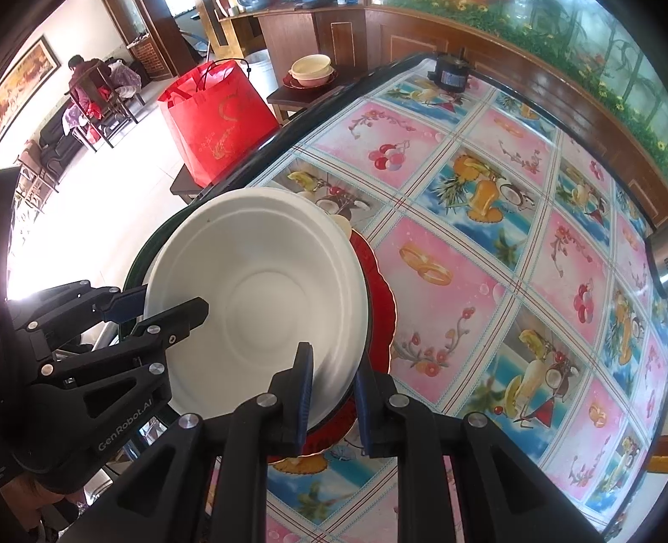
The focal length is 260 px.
Give the pixel coordinates of any table. If something is missing from the image, reply "NOT_FOUND". -> (481, 251)
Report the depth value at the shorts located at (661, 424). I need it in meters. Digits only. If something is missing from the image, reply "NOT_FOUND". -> NOT_FOUND
please estimate depth for the point at (350, 472)
I need it in meters. Digits only. -> 0.160
Point to a red plate. If something is missing from the image, reply "NOT_FOUND". -> (382, 310)
